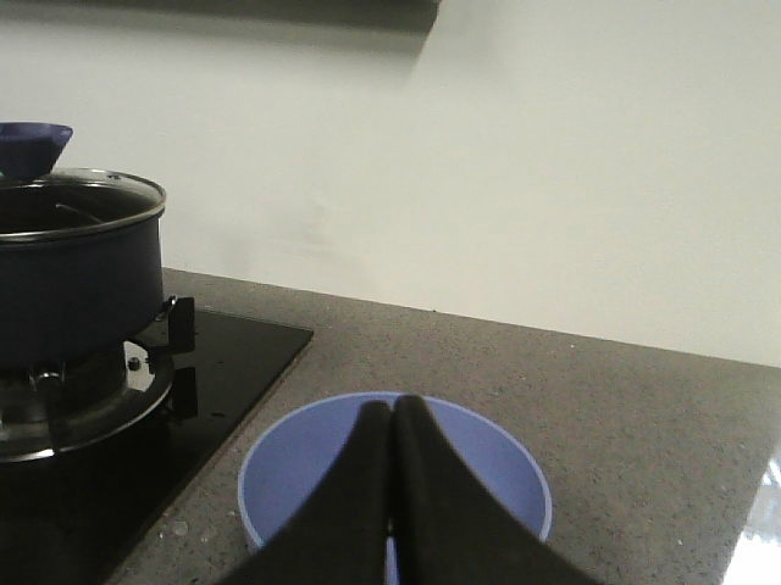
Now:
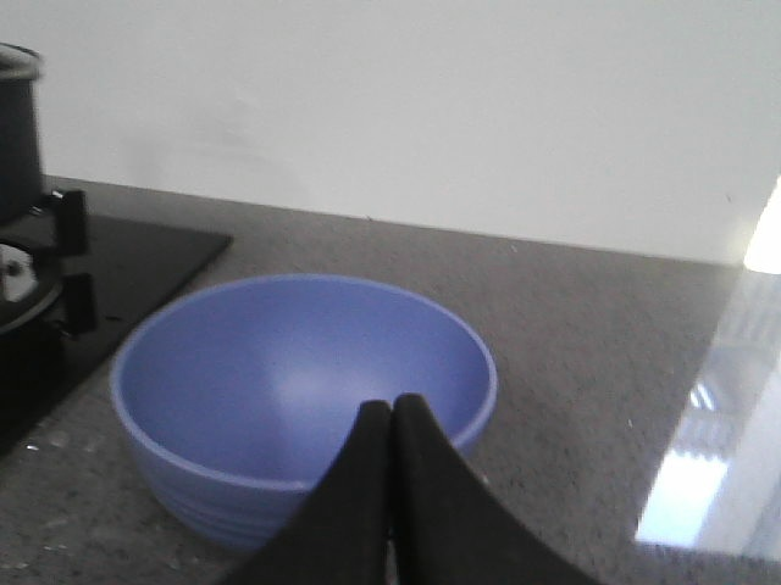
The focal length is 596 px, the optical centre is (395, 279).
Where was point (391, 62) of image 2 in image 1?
[458, 176]
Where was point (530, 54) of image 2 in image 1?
[587, 170]
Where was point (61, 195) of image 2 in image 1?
[174, 301]
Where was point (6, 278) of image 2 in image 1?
[127, 372]
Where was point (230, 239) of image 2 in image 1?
[310, 334]
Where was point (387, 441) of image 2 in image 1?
on the gripper
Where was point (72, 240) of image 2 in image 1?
[183, 340]
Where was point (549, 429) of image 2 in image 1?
[603, 545]
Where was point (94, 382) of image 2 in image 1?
[204, 475]
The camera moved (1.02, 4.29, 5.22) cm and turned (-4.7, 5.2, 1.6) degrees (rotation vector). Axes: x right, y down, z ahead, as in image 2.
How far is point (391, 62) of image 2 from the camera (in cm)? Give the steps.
In image 1: (458, 176)
Lens distortion: small
With the camera's turn undone = (458, 176) rotated by (4.7, -5.2, -1.6) degrees = (401, 124)
Disparity in y = 124 - 62 = 62 px
Pixels from centre = 124 - 279 = -155 px
Depth = (focal length * move down - pixels from centre * move ahead) / disparity = (596 * 4.29 - (-155) * 5.22) / 62 = (2556.84 - (-809.1)) / 62 = 3365.94 / 62 = 54.3 cm
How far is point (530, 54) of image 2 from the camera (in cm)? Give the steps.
In image 1: (587, 170)
Lens distortion: small
With the camera's turn undone = (587, 170) rotated by (4.7, -5.2, -1.6) degrees = (528, 117)
Disparity in y = 117 - 54 = 63 px
Pixels from centre = 117 - 279 = -162 px
Depth = (focal length * move down - pixels from centre * move ahead) / disparity = (596 * 4.29 - (-162) * 5.22) / 63 = (2556.84 - (-845.64)) / 63 = 3402.48 / 63 = 54.0 cm
